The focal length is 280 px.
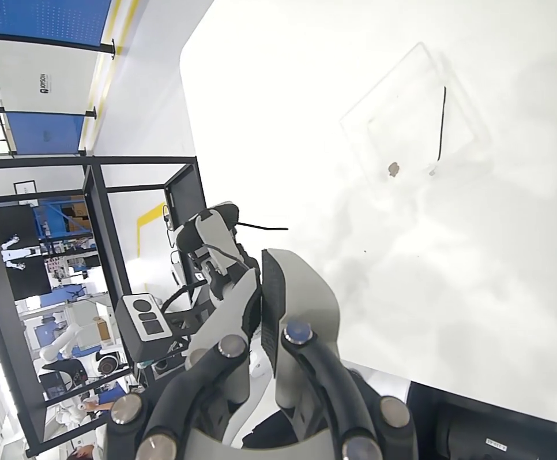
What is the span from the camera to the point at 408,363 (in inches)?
12.58

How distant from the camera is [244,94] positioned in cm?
48.1

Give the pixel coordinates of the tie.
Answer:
(267, 230)

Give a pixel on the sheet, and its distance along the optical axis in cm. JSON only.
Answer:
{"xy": [399, 104], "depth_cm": 28.7}

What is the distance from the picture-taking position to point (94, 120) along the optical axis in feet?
12.902

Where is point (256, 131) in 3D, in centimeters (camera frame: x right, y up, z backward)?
(-3.9, 15.9, -46.9)

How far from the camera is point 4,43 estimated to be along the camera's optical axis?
242.5cm

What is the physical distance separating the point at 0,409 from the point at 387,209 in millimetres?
6526

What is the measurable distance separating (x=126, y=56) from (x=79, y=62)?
71.4cm

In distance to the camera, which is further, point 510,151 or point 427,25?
point 427,25

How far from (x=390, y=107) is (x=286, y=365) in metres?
0.294

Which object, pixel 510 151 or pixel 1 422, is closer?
pixel 510 151

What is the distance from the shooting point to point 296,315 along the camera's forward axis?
0.089 meters

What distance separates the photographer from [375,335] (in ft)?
1.150

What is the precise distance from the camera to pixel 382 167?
0.312 metres

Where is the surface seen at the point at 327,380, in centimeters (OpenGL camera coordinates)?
(1.3, -4.0, -6.9)

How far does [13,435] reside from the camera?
3.712 metres

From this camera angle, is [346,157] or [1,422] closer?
[346,157]

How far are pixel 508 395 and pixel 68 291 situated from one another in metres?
4.690
